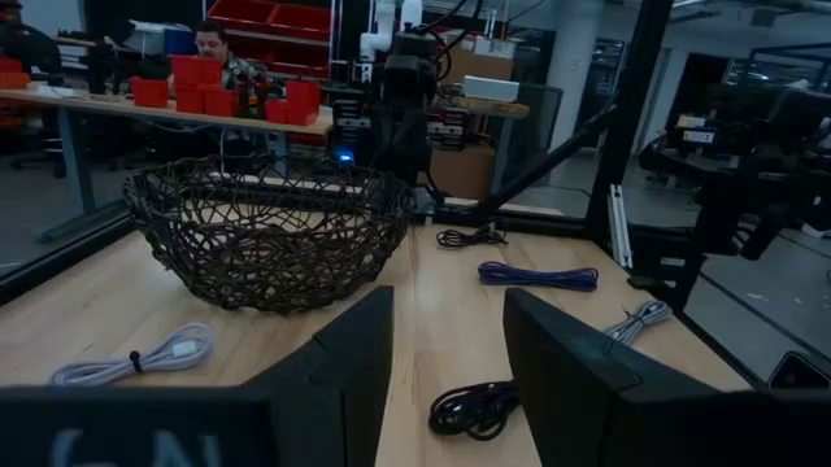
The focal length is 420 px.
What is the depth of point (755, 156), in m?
0.661
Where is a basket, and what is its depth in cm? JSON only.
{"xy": [273, 240], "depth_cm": 35.7}
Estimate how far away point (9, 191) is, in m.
2.717
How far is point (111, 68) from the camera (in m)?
2.309
